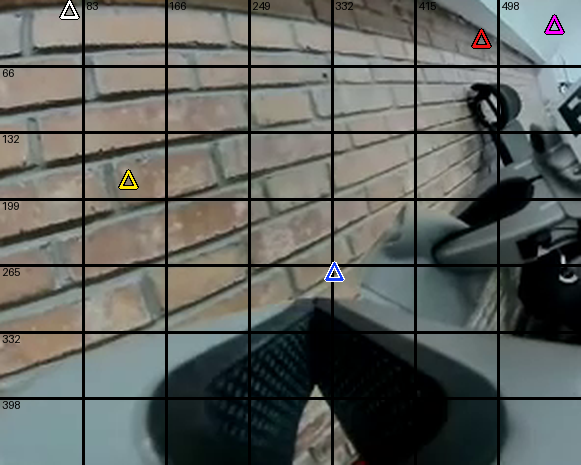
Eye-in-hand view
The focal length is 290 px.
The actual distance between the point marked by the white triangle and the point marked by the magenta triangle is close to 446.9 centimeters.
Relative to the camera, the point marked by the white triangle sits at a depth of 21.6 centimeters.
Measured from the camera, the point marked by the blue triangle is 46.1 centimeters away.
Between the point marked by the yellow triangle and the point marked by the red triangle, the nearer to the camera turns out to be the point marked by the yellow triangle.
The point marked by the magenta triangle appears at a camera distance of 218.2 centimeters.
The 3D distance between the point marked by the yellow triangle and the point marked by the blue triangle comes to 31.5 centimeters.
